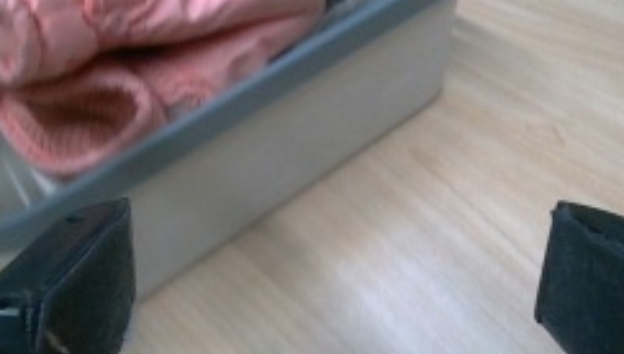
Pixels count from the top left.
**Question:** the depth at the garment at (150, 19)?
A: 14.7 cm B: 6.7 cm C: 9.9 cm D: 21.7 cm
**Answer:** D

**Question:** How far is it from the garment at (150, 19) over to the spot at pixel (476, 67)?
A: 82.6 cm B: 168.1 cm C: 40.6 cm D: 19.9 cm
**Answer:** D

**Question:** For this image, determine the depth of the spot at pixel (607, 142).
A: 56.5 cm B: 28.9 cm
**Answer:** B

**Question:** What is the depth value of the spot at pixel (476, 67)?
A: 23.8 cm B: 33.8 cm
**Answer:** B

